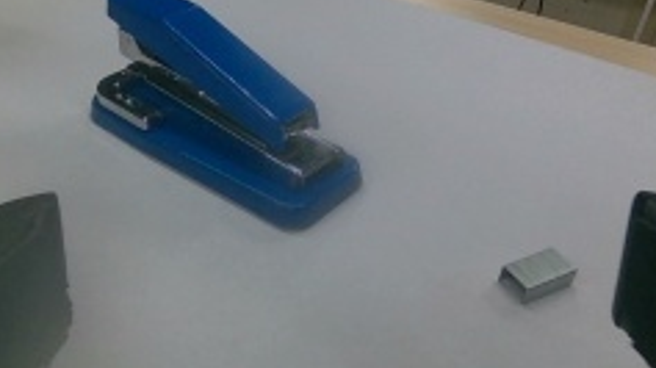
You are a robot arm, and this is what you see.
Any idea how wide the blue stapler is, in millimeters? Number only.
58

